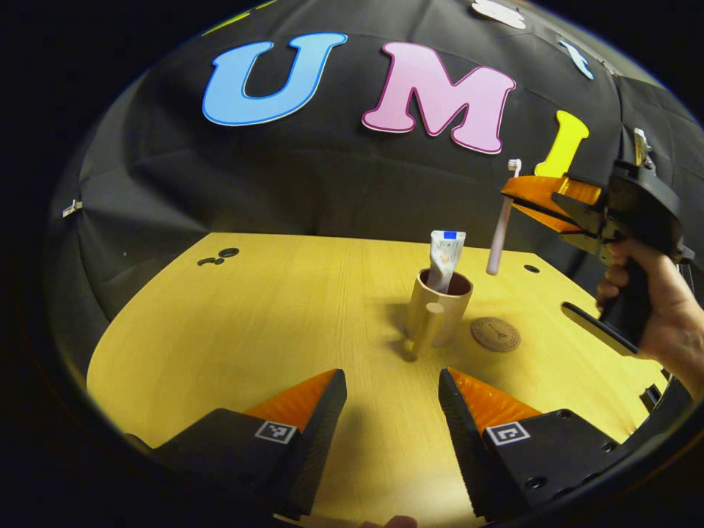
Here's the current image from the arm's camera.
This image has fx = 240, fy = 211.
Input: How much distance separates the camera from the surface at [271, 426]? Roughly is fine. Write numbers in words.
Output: seven centimetres
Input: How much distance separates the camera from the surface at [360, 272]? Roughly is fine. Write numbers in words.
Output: forty-nine centimetres
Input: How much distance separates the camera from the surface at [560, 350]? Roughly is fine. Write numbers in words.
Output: twenty-six centimetres
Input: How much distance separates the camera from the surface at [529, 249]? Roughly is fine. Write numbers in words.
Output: sixty-six centimetres
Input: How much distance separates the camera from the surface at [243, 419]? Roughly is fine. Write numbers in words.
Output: seven centimetres
